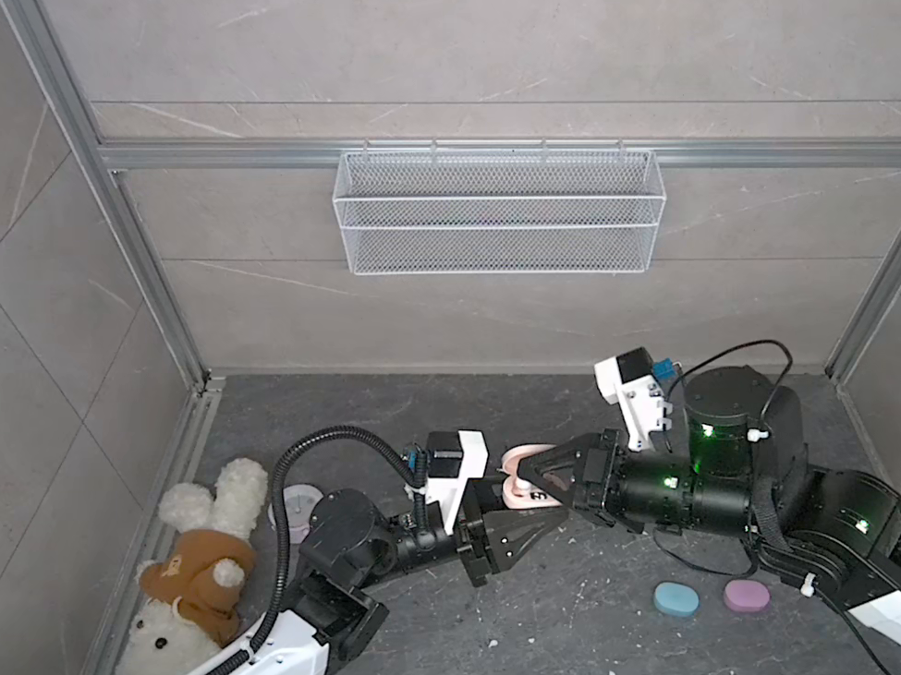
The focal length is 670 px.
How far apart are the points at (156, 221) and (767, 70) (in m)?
0.892
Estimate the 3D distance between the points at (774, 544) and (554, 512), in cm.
21.5
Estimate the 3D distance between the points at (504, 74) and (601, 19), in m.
0.133
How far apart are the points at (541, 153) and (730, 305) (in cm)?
44.9
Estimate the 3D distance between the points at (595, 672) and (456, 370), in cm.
59.3
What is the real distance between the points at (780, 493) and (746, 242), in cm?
74.4
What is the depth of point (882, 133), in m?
0.936
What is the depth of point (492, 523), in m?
0.590
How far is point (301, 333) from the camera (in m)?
1.203
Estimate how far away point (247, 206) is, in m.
1.010
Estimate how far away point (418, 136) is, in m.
0.927
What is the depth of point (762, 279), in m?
1.108
